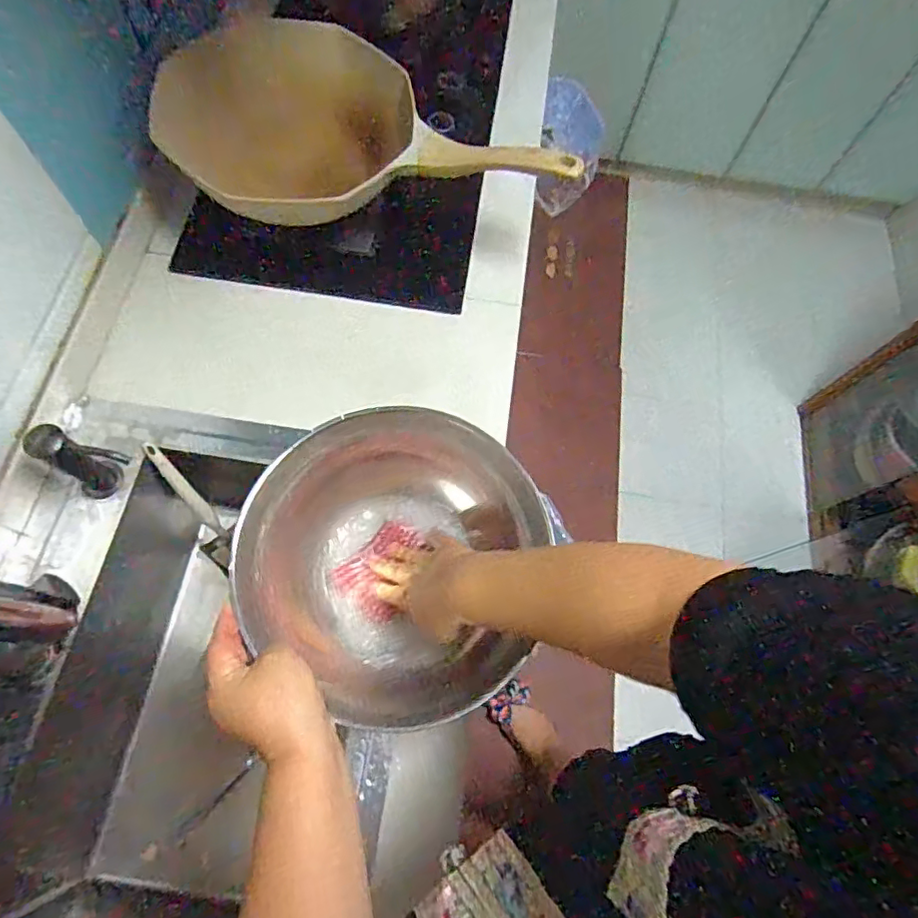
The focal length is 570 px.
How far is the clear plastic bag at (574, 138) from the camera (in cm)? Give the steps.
Edges: (571, 78), (553, 217)
Real size ≈ 26.9 cm
Size in pixels = sqrt((571 - 553)^2 + (217 - 78)^2) = 140 px
Distance from the camera = focal length * real size / size in pixels = 570 * 26.9 / 140 = 109.5 cm
